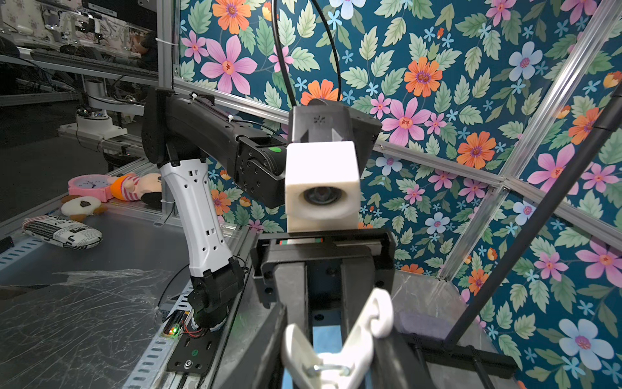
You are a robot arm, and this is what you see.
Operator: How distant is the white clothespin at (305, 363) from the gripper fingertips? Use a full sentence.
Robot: The gap between the jaw tips and the white clothespin at (305, 363) is about 1.9 cm.
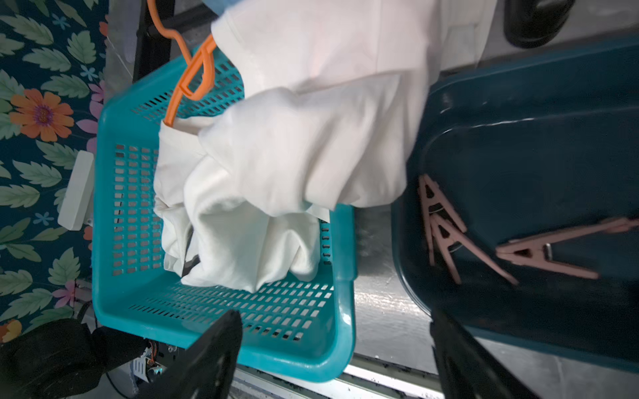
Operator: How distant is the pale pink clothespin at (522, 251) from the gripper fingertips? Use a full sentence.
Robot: The gap between the jaw tips and the pale pink clothespin at (522, 251) is about 17.4 cm.
